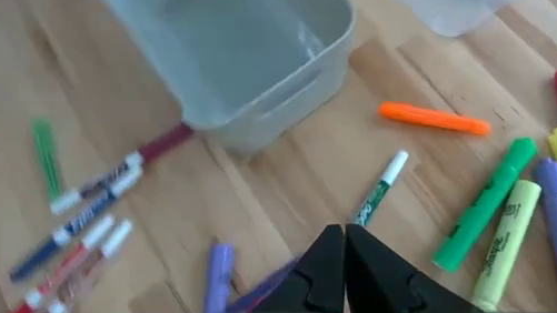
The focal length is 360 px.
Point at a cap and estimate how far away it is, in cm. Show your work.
Pixel: (548, 170)
Endpoints: (545, 158), (553, 195)
Apparent size = √((553 − 545)² + (195 − 158)²) = 38 px
Real size ≈ 2.8 cm
Distance = focal length × real size ÷ apparent size = 360 × 2.8 ÷ 38 = 26.5 cm
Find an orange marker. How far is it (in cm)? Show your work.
Pixel: (400, 111)
Endpoints: (379, 107), (491, 129)
Apparent size = √((491 − 379)² + (129 − 107)²) = 114 px
Real size ≈ 9.0 cm
Distance = focal length × real size ÷ apparent size = 360 × 9.0 ÷ 114 = 28.4 cm
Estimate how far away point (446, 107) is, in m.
0.304
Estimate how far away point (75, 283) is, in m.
0.297
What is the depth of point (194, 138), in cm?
32.1
